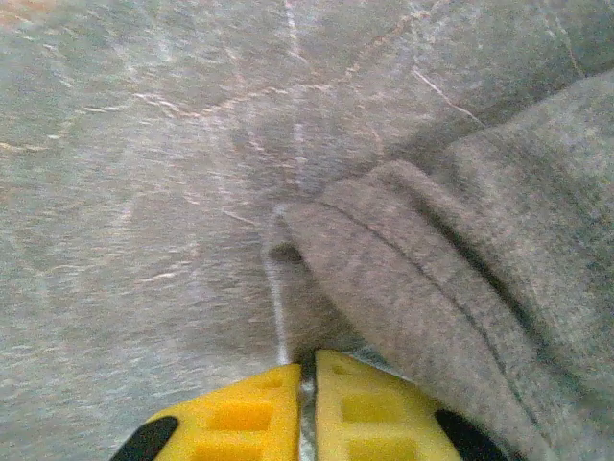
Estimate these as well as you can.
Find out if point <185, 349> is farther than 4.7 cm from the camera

Yep.

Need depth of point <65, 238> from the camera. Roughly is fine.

10 cm.

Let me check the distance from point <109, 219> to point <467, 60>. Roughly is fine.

10 cm.

